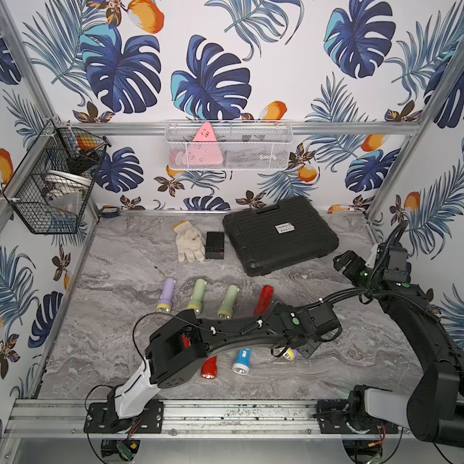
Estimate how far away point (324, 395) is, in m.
0.80
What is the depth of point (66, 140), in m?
0.98
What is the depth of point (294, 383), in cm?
81.9
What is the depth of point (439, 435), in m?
0.42
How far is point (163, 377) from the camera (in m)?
0.49
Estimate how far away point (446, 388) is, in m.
0.42
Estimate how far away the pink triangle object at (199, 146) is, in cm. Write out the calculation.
Opposite edges: (199, 127), (199, 165)
Physical size ≈ 11.7 cm
Size in the image = 165 - 127 = 38 px
Focal length ≈ 290 px
Distance = focal length × physical size / size in the image = 290 × 11.7 / 38 = 89.3 cm
